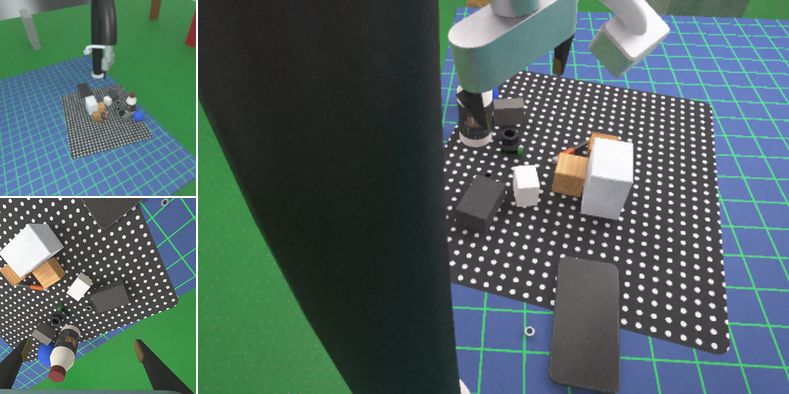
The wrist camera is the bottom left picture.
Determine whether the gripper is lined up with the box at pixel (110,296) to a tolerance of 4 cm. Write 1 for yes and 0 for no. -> 0
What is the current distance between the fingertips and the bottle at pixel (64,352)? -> 16.3 cm
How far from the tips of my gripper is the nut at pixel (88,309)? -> 19.2 cm
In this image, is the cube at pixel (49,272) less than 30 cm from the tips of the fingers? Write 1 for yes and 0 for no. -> 1
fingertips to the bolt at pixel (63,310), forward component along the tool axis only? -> 17.8 cm
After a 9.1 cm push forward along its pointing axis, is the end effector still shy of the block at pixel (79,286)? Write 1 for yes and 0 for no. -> 1
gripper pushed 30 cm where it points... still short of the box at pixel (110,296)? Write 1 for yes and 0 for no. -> 0
